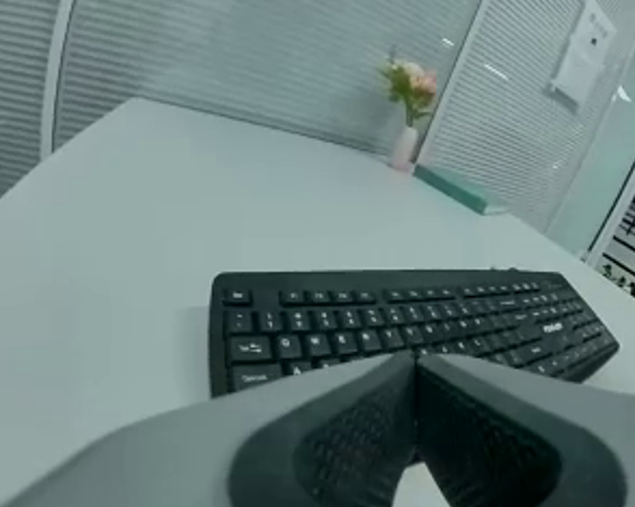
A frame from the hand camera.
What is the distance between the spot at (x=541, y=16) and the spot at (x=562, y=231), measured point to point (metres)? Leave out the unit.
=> 1.362
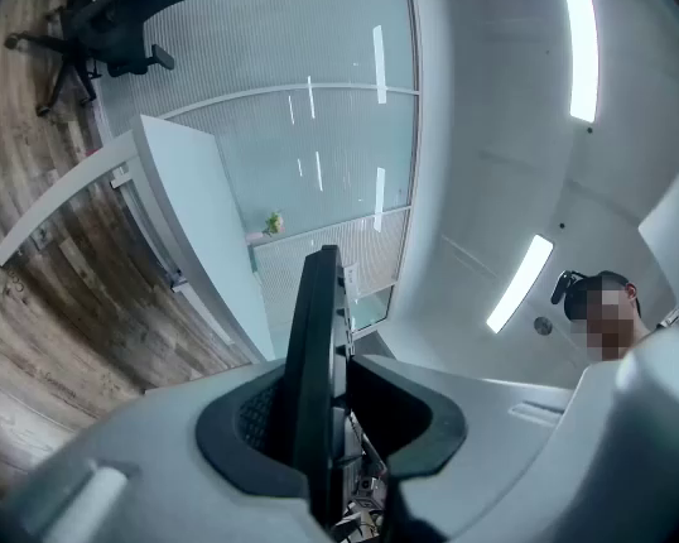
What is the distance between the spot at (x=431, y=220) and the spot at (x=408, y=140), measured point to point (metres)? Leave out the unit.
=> 1.047
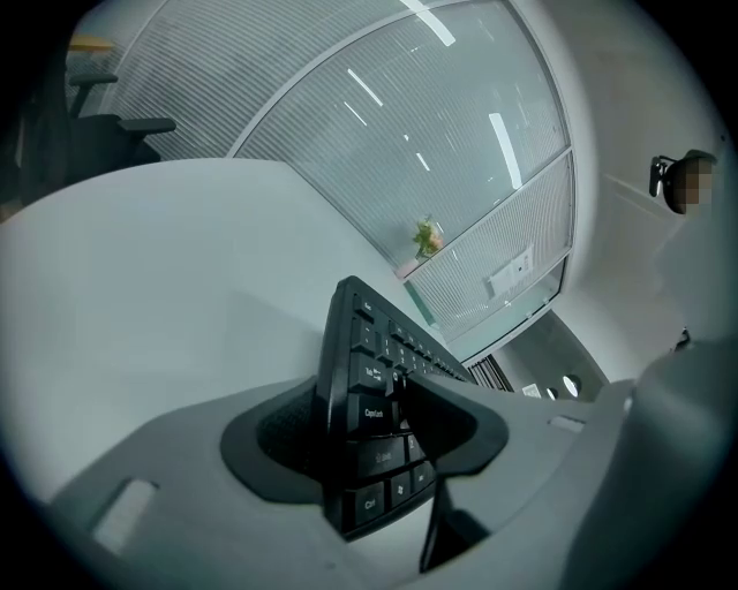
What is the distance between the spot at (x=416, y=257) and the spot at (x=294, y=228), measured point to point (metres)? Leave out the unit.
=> 0.668
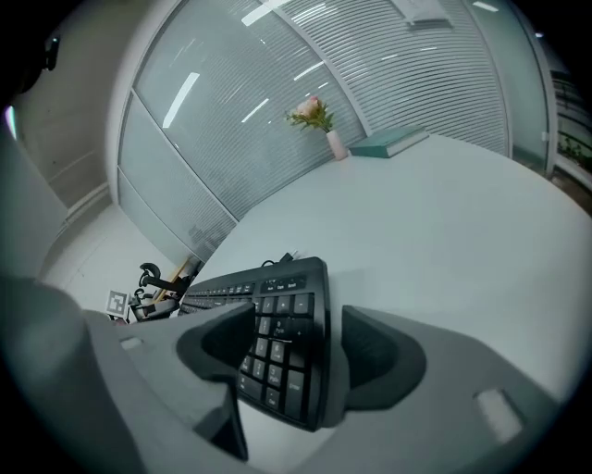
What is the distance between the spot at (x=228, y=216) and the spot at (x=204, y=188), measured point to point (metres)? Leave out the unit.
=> 0.295
